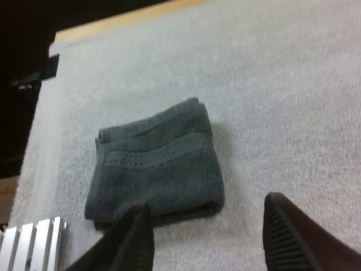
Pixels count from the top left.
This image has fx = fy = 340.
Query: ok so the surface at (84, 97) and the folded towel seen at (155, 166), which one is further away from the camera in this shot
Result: The surface at (84, 97).
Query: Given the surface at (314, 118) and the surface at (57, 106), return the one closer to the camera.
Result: The surface at (314, 118).
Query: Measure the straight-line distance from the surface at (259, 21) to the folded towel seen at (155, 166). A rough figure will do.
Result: 26 cm.
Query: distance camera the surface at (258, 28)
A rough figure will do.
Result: 45 cm.
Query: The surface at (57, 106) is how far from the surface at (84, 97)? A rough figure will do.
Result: 4 cm.
